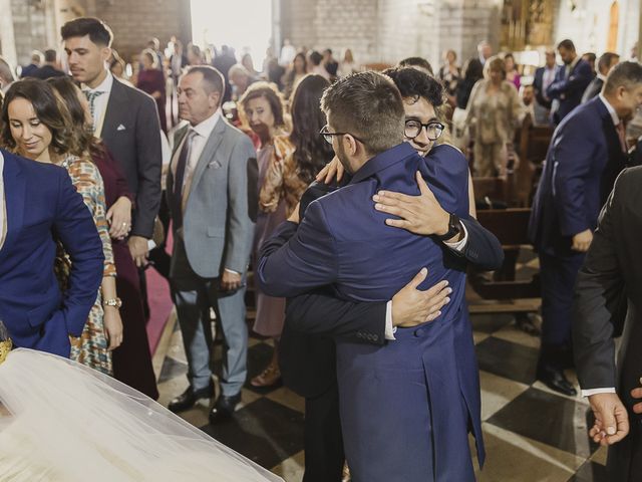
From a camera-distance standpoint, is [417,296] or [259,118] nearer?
[417,296]

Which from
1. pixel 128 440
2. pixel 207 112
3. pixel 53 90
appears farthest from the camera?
pixel 207 112

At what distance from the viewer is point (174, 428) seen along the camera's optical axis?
4.75 feet

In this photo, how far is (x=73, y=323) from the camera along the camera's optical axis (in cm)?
209

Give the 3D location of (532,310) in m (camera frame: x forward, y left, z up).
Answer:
(4.08, -1.24, -0.41)

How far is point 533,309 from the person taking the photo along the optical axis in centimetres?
408

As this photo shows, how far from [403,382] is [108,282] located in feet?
4.25

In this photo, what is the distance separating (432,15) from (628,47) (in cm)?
406

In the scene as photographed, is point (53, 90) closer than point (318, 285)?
No

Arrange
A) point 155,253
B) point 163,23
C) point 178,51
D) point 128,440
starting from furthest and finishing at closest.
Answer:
point 163,23 → point 178,51 → point 155,253 → point 128,440

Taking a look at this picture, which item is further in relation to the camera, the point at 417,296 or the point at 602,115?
the point at 602,115

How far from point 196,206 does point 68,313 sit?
1061 millimetres

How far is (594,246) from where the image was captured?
174 cm

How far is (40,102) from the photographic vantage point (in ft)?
7.79

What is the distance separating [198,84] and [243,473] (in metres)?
2.12

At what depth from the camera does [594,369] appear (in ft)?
5.64

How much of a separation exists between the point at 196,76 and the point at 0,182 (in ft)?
4.63

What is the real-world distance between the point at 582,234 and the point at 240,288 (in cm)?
161

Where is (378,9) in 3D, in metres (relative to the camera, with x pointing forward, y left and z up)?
(19.31, -1.61, 6.46)

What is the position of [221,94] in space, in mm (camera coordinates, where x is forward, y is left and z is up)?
(3152, 455, 665)

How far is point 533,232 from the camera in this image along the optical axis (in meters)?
3.57

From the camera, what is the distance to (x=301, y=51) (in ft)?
40.0

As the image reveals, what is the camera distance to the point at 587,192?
328 centimetres
